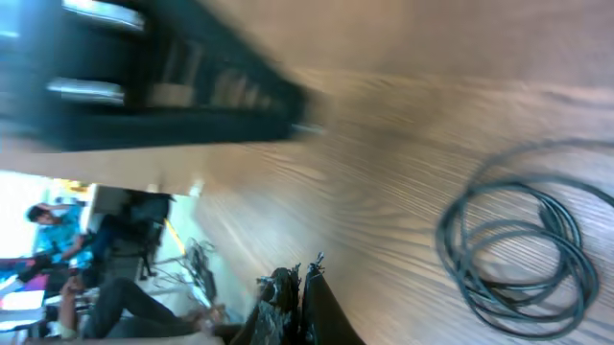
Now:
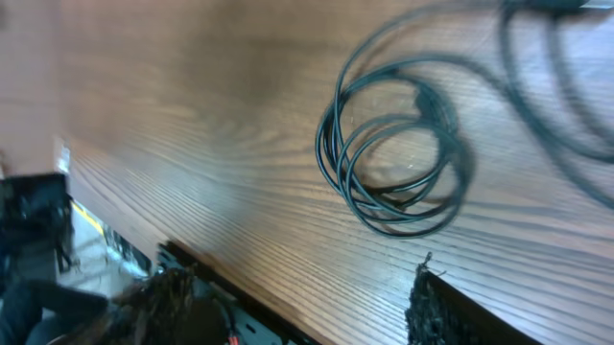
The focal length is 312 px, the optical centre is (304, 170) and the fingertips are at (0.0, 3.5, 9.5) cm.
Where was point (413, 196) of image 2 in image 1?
[527, 298]
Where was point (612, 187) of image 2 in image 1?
out of view
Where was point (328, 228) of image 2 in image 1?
[433, 307]
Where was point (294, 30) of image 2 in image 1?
[430, 131]
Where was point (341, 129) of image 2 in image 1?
[462, 223]
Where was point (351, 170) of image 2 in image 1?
[469, 260]
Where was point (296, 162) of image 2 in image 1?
[411, 239]
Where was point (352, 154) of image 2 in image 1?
[472, 247]
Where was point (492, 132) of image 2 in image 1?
out of view
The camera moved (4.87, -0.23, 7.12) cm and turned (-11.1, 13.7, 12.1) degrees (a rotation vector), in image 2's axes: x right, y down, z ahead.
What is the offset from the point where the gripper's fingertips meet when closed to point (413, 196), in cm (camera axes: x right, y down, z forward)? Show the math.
Same point in image 1: (527, 298)
Lens distortion: small, but the point shifts too little to triangulate reliably
Depth ≈ 24.9 cm
Right of the camera = (x - centre x) × depth / focal length = (413 - 304) × 24.9 / 312 = 8.7 cm
Down from the camera = (y - centre y) × depth / focal length = (196 - 170) × 24.9 / 312 = 2.1 cm
From the fingertips = (right, down, depth) - fingertips = (8.7, 2.1, 24.9) - (0.0, 3.5, 9.5) = (8.7, -1.4, 15.4) cm
Between the fingers? no
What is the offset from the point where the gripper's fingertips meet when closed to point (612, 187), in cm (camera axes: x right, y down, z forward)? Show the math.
Same point in image 1: out of view, so can't triangulate
Depth ≈ 18.1 cm
Right of the camera ≈ 18.1 cm
Down from the camera ≈ 1.0 cm
From the fingertips = (right, down, depth) - fingertips = (18.1, 1.0, 18.1) - (0.0, 3.5, 9.5) = (18.1, -2.5, 8.6) cm
Between the fingers? no
